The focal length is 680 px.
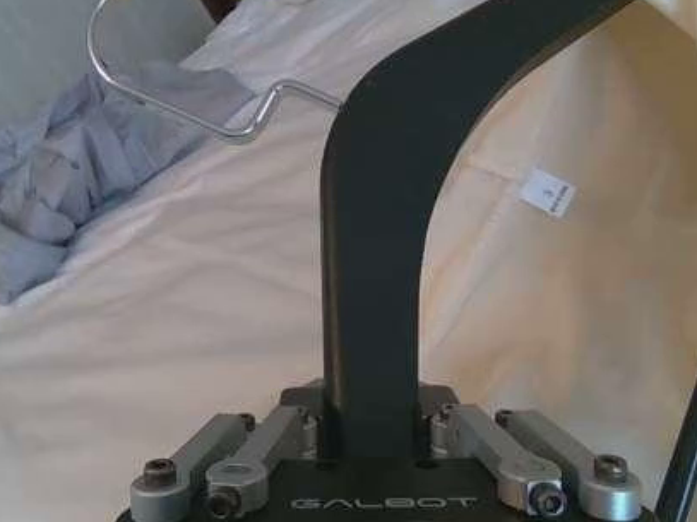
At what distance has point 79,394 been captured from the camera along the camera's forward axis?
1.408 feet

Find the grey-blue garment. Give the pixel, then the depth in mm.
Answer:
[52, 195], 703 mm

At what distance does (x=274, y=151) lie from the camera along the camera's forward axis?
2.027ft

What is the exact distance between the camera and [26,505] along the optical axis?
1.190ft

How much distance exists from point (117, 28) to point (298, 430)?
3.403 meters

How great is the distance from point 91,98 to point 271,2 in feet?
1.965

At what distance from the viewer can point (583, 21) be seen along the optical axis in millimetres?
229

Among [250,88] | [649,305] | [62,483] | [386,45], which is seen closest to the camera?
[649,305]

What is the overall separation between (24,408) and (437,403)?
358 millimetres

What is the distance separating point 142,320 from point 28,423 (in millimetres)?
98

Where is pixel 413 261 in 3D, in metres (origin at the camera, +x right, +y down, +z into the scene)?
(0.020, 0.000, 0.205)

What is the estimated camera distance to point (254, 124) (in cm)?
63.7

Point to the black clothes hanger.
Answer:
[408, 154]

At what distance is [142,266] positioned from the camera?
1.827ft

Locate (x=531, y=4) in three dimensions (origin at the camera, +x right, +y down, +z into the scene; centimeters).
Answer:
(6.2, -8.6, 22.6)

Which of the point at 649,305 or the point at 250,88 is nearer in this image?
the point at 649,305

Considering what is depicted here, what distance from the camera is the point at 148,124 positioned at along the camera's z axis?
0.799m

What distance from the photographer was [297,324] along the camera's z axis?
0.376 meters

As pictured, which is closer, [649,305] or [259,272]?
[649,305]
